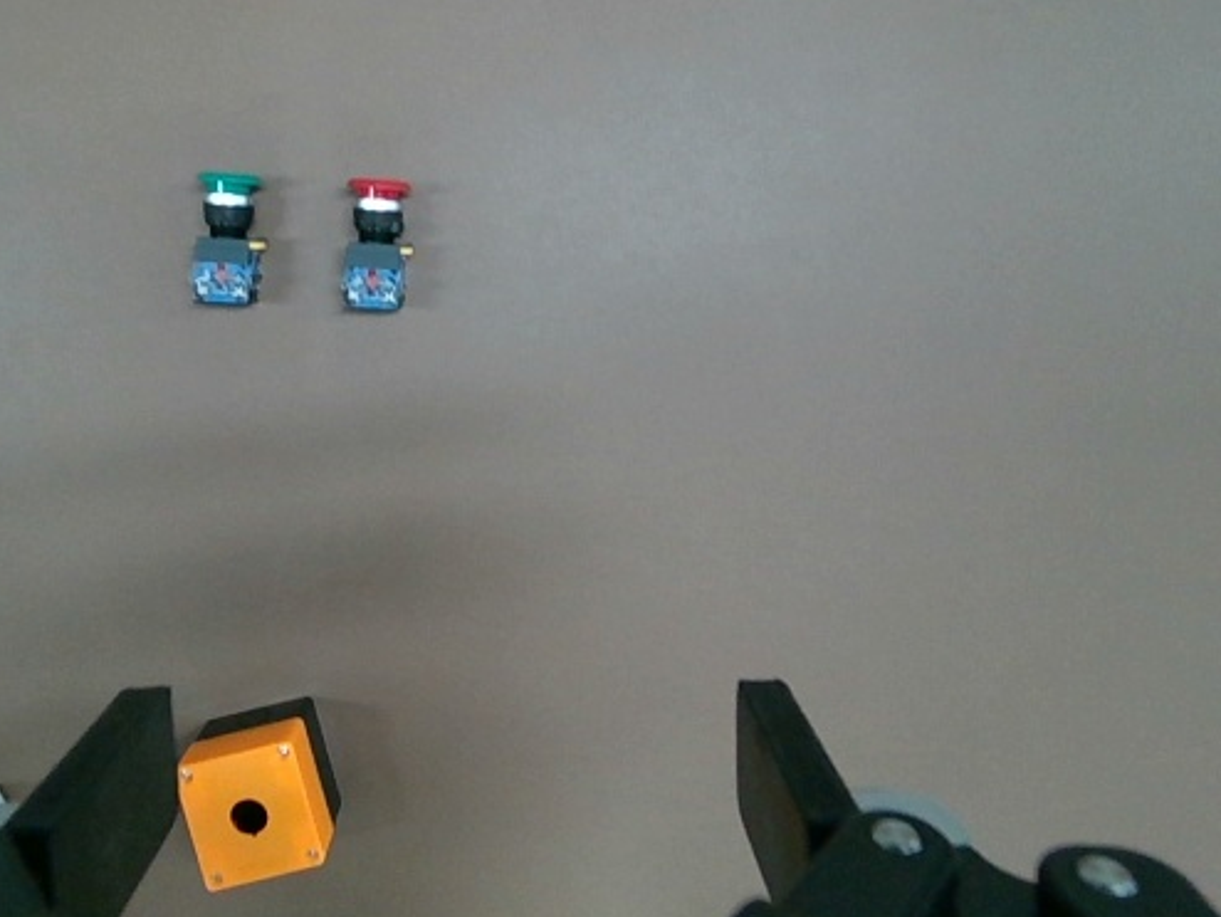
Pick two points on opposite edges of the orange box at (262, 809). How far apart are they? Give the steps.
Physical span ≈ 9.5 cm
Opposite edges: (239, 716), (278, 874)
Span in pixels = sqrt((278 - 239)^2 + (874 - 716)^2) = 163 px
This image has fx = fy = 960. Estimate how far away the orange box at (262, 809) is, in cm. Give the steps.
Distance from the camera = focal length * physical span / span in pixels = 960 * 9.5 / 163 = 56.0 cm
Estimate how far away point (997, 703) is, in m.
0.624
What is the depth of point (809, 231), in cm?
59.8
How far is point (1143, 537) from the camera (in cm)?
61.7
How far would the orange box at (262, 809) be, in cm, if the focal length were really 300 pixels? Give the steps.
Distance from the camera = focal length * physical span / span in pixels = 300 * 9.5 / 163 = 17.5 cm
